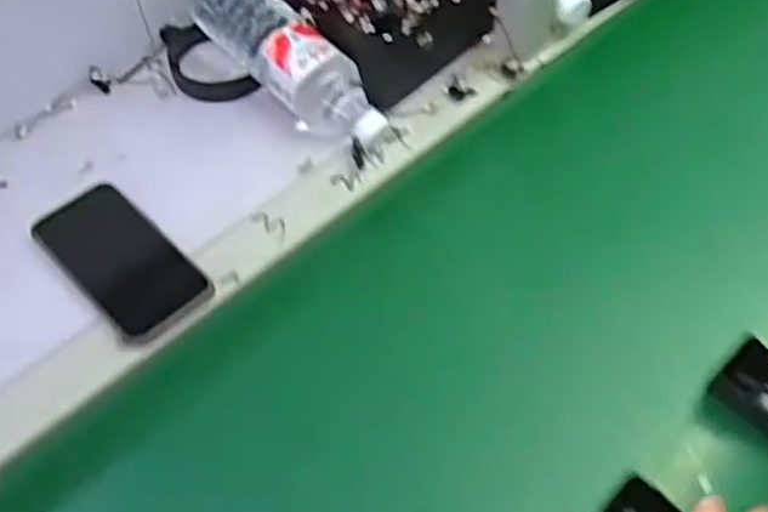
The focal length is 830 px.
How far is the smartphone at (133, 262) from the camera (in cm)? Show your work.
Edge pixels: (66, 202), (173, 321)
Real size parallel to the image plane ≈ 12.9 cm
Apparent size = √((173 - 66)² + (321 - 202)²) = 160 px
Distance = focal length · real size / apparent size = 830 · 12.9 / 160 = 66.9 cm
